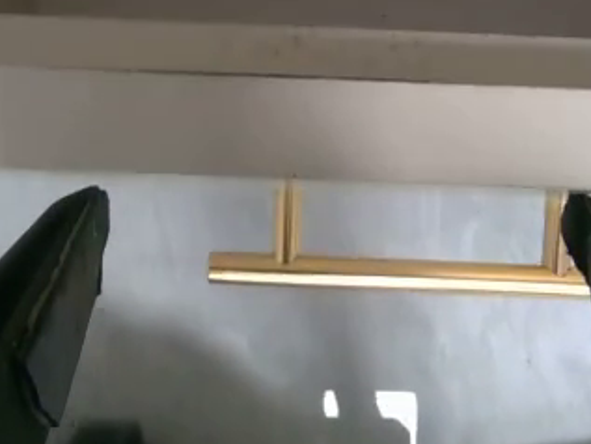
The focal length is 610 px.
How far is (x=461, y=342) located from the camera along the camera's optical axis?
70.3 centimetres

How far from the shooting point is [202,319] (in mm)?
704

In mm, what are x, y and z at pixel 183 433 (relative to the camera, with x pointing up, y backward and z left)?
(-251, -720, 133)

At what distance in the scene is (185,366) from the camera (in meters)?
0.712

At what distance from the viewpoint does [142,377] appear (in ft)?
2.344

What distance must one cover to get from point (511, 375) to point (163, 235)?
0.435 m

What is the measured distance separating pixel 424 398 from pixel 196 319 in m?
0.281

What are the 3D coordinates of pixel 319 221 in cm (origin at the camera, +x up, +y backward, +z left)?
(0.1, -71.6, -2.8)

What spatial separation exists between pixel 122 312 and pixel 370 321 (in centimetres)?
28.7

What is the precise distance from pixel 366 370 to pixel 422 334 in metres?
0.077

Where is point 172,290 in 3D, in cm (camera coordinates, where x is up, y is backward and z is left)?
(-7.8, -70.2, 14.2)

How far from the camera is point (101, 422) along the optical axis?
72.4 cm

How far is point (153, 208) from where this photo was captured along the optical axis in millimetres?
697

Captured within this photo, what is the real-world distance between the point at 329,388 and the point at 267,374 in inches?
2.92

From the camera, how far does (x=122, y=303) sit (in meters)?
0.704

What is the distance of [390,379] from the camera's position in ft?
2.330

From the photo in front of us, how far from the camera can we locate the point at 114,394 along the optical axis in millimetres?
718
